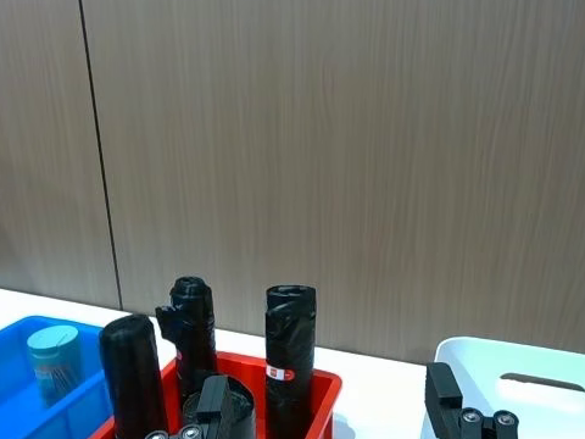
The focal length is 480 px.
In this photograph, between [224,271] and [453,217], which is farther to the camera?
[224,271]

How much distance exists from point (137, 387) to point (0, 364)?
275 mm

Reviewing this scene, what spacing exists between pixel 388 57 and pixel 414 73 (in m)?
0.034

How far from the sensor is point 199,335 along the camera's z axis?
0.458 m

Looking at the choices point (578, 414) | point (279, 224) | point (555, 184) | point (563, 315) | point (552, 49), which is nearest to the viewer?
point (578, 414)

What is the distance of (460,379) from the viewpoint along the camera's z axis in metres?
0.447

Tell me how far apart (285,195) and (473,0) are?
301mm

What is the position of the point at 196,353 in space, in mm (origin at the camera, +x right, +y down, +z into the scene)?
(-92, 129, 463)

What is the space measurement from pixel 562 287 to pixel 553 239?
58mm

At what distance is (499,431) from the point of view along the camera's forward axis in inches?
5.18

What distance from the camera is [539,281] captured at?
1.736 feet

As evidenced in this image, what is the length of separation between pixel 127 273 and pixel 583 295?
2.020 ft

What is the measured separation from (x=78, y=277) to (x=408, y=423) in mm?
552

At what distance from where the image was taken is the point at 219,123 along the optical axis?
0.618 metres

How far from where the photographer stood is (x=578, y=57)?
0.459m

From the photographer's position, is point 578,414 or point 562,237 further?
point 562,237

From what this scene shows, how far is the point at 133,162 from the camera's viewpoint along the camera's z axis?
0.679 m

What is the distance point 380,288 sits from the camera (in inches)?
23.65

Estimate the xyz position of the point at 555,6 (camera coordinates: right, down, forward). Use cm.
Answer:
(25.4, -20.6, 45.5)

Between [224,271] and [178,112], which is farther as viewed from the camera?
[224,271]

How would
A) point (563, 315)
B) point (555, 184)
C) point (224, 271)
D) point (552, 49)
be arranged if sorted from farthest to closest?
1. point (224, 271)
2. point (563, 315)
3. point (555, 184)
4. point (552, 49)

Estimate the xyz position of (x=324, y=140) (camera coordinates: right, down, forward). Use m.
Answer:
(0.039, -0.094, 0.575)

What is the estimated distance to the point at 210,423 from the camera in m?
0.143
